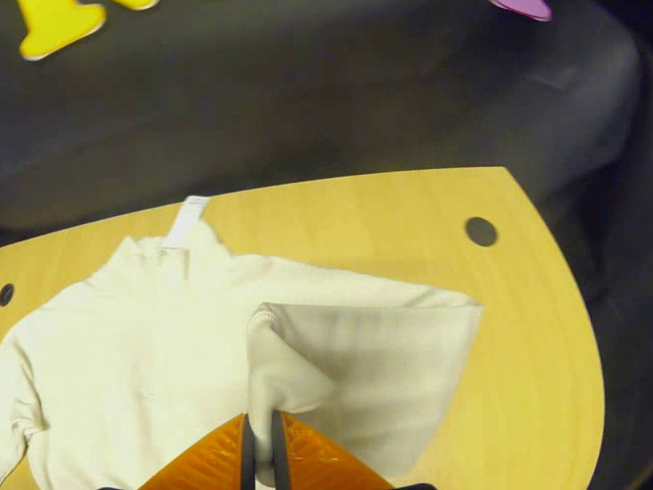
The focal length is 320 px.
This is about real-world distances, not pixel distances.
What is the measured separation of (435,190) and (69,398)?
66.0 centimetres

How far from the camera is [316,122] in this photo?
424 mm

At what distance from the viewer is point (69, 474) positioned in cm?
19.0

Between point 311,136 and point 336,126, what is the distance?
4.1 cm

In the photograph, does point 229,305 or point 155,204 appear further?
point 155,204

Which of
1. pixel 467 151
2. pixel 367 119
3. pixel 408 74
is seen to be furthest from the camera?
pixel 467 151

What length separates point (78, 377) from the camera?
285 mm

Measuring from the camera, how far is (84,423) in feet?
0.803

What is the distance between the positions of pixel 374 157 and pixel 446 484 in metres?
0.534

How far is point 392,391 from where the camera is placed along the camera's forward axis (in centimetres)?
21.2

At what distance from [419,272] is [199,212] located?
0.349 metres

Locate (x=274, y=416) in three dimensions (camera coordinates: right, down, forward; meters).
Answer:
(-0.019, 0.083, 0.114)

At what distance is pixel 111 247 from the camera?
44.0 centimetres

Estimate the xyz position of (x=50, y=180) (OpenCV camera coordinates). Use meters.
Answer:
(-0.436, -0.137, 0.356)

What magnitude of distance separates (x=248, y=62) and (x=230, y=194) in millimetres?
257

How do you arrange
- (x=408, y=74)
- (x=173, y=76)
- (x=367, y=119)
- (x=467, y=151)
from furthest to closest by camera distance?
(x=467, y=151), (x=367, y=119), (x=408, y=74), (x=173, y=76)

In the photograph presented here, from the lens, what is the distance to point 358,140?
0.468 metres

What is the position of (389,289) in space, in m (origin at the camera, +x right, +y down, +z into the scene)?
(0.064, 0.048, 0.307)

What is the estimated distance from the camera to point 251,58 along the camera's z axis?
31.4 cm

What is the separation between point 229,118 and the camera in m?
0.386

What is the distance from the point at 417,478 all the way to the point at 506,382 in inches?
6.50

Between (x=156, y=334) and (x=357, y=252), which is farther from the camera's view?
(x=357, y=252)

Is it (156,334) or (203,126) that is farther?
(203,126)
